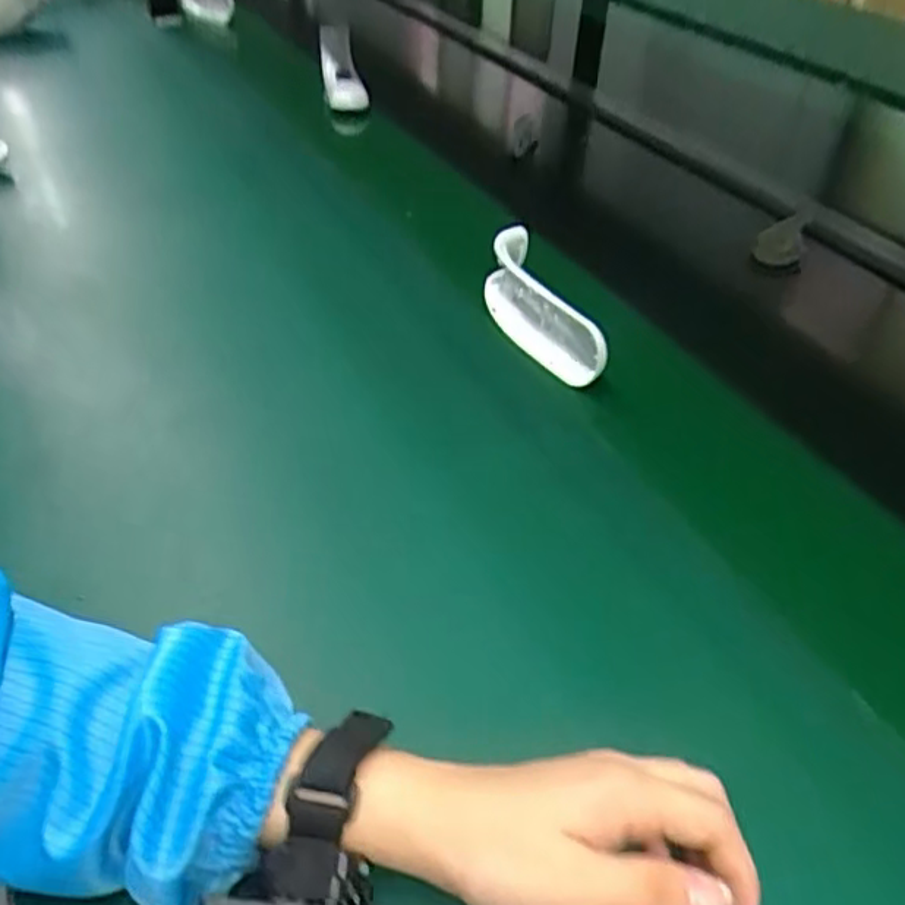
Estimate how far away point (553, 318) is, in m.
0.648
